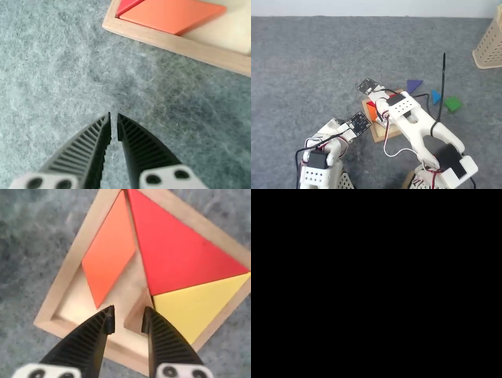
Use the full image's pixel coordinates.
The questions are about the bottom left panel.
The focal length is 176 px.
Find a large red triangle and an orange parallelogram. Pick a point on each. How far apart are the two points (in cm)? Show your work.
Large red triangle: pixel (176, 248), depth ≈ 11.1 cm
Orange parallelogram: pixel (107, 262), depth ≈ 11.3 cm
Offset across the image ≈ 4.5 cm
Depth offset = 11.3 - 11.1 = 0.2 cm
Distance = sqrt(offset across the image^2 + depth offset^2) = sqrt(4.5^2 + 0.2^2) = 4.5 cm
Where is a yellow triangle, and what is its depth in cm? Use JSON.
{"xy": [192, 307], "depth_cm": 12.6}
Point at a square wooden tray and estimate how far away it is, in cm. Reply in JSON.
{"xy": [70, 280], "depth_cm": 11.9}
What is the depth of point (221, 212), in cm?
11.4
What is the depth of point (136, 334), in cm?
14.1
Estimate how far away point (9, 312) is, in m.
0.133
